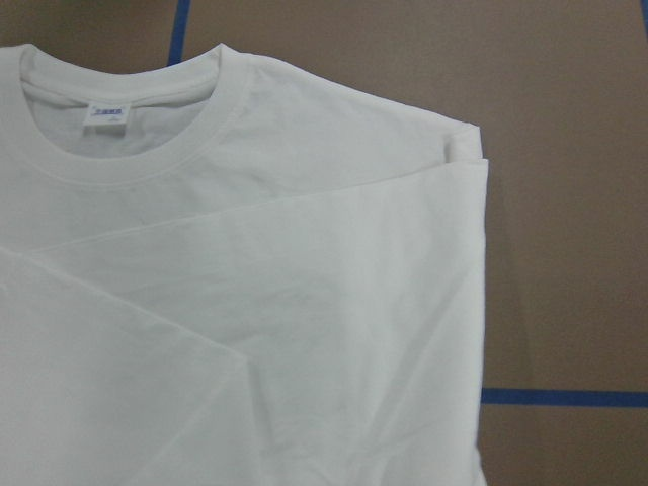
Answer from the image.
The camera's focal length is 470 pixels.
From where this photo was taken, how far away is the spot at (307,380), in cm? Round it. Return JSON. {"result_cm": 29}
From where this photo was taken, how far away is the spot at (90,62), in cm? Round it. Return JSON. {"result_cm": 36}
From where this photo was taken, how far away is the spot at (50,328), in cm? Round it. Return JSON. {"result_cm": 29}
